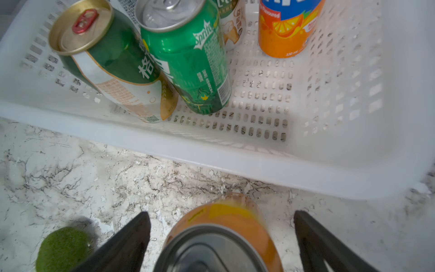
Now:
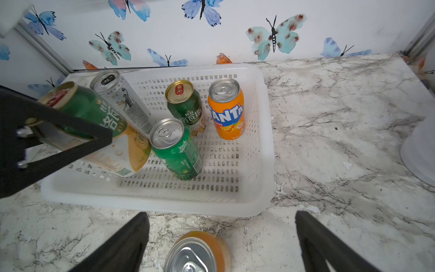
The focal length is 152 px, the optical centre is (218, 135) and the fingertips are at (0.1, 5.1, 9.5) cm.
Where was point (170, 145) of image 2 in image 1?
[177, 24]
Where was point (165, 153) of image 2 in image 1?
[167, 45]
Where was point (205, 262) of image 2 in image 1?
out of view
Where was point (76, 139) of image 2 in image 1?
out of view
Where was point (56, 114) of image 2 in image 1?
out of view
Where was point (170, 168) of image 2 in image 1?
[179, 86]
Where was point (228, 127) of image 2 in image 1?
[290, 22]
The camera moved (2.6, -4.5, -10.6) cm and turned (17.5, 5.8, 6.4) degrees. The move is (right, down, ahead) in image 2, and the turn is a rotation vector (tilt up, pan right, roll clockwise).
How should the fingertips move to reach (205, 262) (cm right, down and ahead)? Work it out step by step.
Match in image 1: out of view, so can't triangulate
Estimated depth ~ 14.9 cm
Right of the camera ~ -1.3 cm
Down from the camera ~ 11.6 cm
From the fingertips = (right, down, depth) - fingertips = (-1.3, 11.6, 14.9) - (0.1, 5.1, 9.5) = (-1.4, 6.5, 5.4) cm
Would closing now pinch that exact spot? no
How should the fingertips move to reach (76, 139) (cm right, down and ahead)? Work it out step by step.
Match in image 1: out of view, so can't triangulate
Estimated depth ~ 14.2 cm
Right of the camera = (x - centre x) * depth / focal length = (76 - 218) * 14.2 / 152 = -13.3 cm
Down from the camera = (y - centre y) * depth / focal length = (139 - 135) * 14.2 / 152 = 0.4 cm
From the fingertips = (right, down, depth) - fingertips = (-13.3, 0.4, 14.2) - (0.1, 5.1, 9.5) = (-13.4, -4.7, 4.7) cm
Would closing now pinch that exact spot? no
